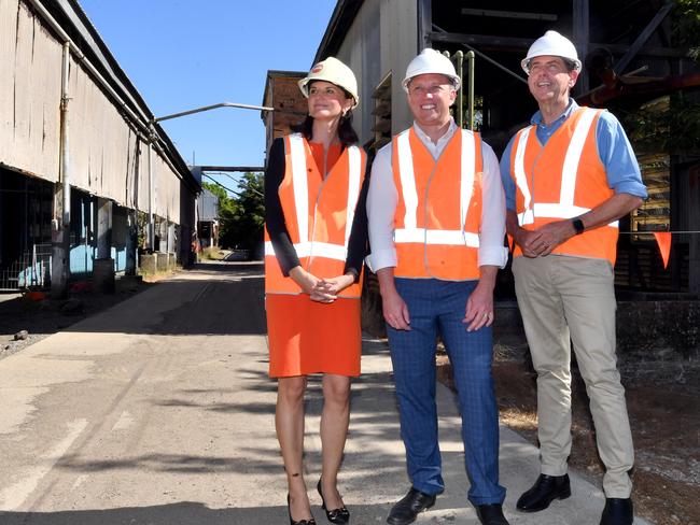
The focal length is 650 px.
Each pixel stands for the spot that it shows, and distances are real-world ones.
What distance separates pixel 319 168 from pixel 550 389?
1612 millimetres

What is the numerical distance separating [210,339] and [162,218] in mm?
23885

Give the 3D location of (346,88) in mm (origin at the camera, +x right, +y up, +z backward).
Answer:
(-18, 827, -3105)

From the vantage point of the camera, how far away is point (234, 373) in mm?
6848

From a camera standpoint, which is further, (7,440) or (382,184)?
(7,440)

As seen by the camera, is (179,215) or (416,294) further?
(179,215)

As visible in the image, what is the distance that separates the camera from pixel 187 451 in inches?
168

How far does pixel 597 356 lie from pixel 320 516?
5.08 ft

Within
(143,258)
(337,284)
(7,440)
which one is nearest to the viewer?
(337,284)

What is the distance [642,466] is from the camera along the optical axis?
4.31 metres

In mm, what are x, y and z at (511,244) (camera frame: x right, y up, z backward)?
(899, 99, -3645)

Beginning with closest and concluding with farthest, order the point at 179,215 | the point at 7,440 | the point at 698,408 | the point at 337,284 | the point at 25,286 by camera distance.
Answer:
1. the point at 337,284
2. the point at 7,440
3. the point at 698,408
4. the point at 25,286
5. the point at 179,215

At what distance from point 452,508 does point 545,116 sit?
2047 millimetres

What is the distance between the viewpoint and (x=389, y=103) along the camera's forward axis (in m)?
14.2

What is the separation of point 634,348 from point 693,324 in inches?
28.7

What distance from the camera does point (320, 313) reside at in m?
3.04

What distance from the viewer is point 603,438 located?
300cm

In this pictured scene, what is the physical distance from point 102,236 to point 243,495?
18.6 m

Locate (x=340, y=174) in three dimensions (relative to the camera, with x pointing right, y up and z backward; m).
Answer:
(-0.04, 0.42, -3.10)

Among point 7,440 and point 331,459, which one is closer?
point 331,459

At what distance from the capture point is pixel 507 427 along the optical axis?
15.8 ft

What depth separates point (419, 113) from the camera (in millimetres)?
3109

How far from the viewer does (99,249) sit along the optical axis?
20609mm
